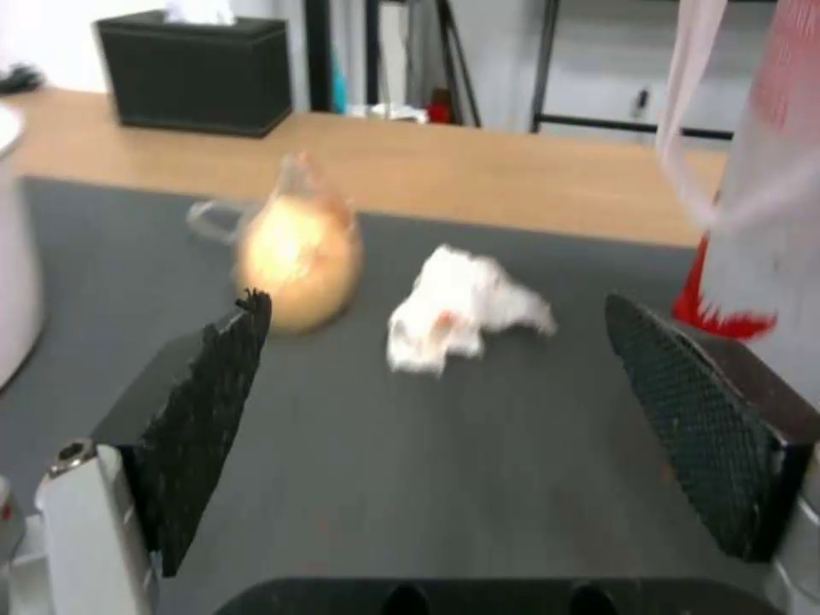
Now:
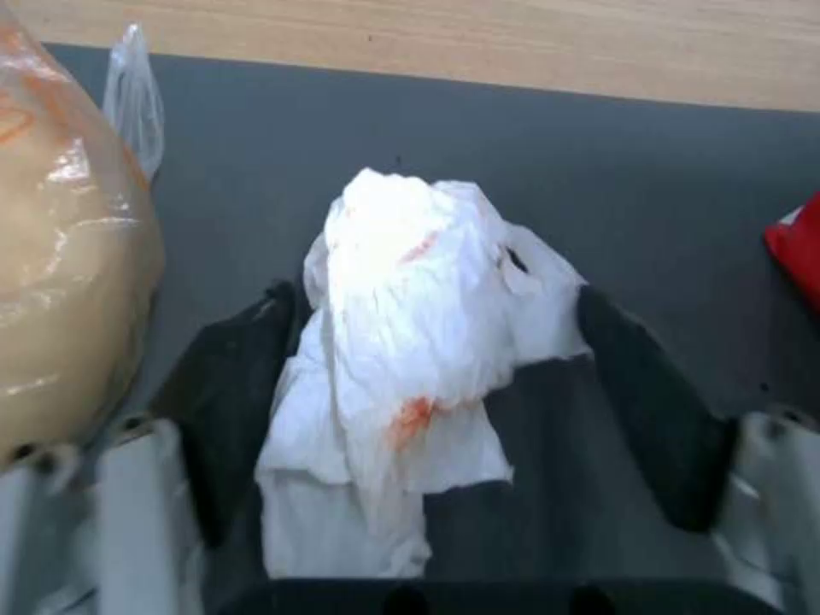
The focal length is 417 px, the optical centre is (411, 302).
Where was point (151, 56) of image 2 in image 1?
[355, 213]
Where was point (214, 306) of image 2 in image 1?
[377, 295]
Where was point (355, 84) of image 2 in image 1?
[447, 226]
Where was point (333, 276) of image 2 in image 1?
[423, 278]
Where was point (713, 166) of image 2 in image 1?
[661, 272]
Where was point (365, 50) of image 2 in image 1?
[456, 213]
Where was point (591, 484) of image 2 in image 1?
[528, 374]
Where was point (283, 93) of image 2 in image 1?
[411, 229]
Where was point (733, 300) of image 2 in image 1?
hidden
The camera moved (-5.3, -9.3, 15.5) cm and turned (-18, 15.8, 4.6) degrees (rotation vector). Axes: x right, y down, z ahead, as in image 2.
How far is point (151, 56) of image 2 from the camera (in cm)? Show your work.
Same point in image 1: (355, 213)
Lens distortion: small, but non-square pixels can throw off triangulation
Estimated depth ≈ 18.7 cm
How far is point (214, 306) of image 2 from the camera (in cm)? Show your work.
Same point in image 1: (377, 295)
Lens distortion: small
With the camera's turn undone = (377, 295) rotated by (18, -15.8, -4.6) degrees = (243, 161)
Disparity in y = 161 − 306 = -145 px
Pixels from centre = 161 − 302 = -141 px
Depth = (focal length × move down − pixels from centre × move ahead) ÷ disparity = (417 × (-9.3) − (-141) × 15.5) ÷ (-145) = (-3878.1 − (-2185.5)) ÷ (-145) = -1692.6 ÷ (-145) = 11.7 cm
